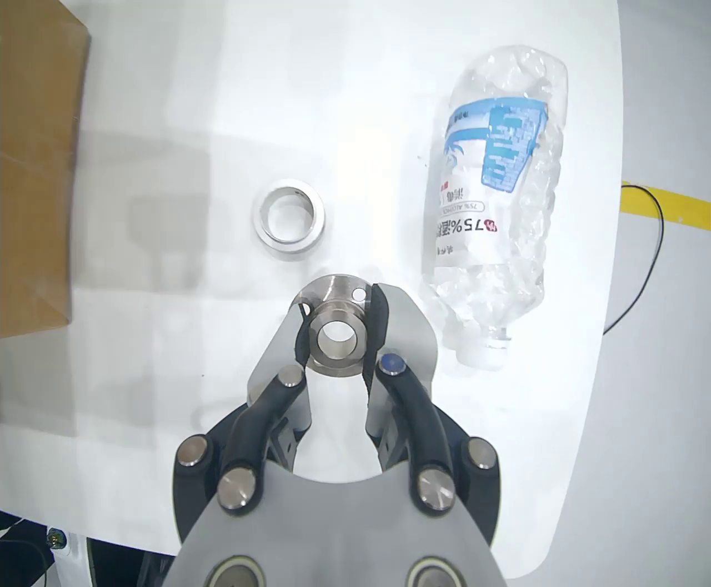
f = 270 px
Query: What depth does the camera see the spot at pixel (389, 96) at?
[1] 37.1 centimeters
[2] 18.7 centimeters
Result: [2]
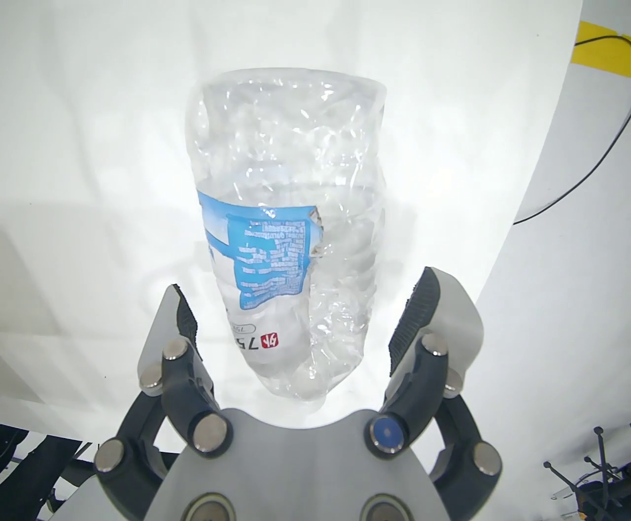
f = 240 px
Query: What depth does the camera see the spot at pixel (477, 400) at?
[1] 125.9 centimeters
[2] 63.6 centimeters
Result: [1]
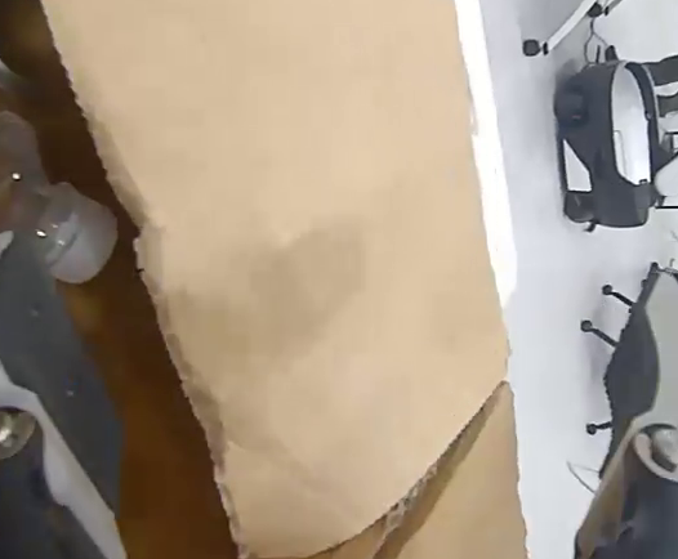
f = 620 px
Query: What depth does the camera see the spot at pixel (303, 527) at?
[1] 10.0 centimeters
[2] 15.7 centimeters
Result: [2]
